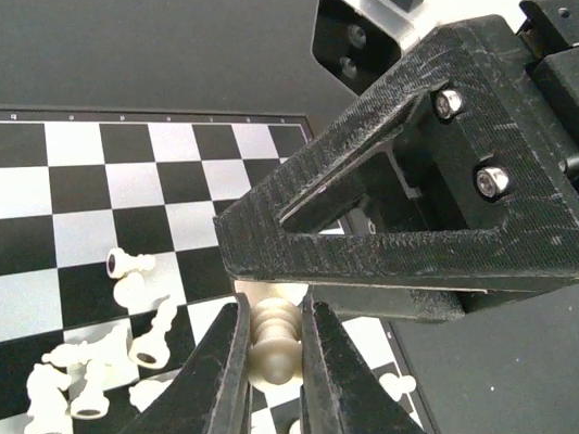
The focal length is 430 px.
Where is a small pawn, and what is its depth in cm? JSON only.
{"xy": [146, 392], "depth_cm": 20.2}
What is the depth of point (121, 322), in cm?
21.9
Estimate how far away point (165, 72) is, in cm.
34.5
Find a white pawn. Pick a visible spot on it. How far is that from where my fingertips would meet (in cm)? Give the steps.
Where the fingertips would meet: at (279, 325), depth ≈ 9.6 cm
White pawn: at (150, 354), depth ≈ 20.2 cm
Ahead = object depth − fingertip depth = 20.2 − 9.6 = 10.6 cm
Right of the fingertips ≈ -6.1 cm
Down from the fingertips ≈ 5.1 cm
Distance = √(ahead² + right² + down²) = √(10.6² + (-6.1)² + 5.1²) = 13.3 cm
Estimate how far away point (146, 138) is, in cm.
28.6
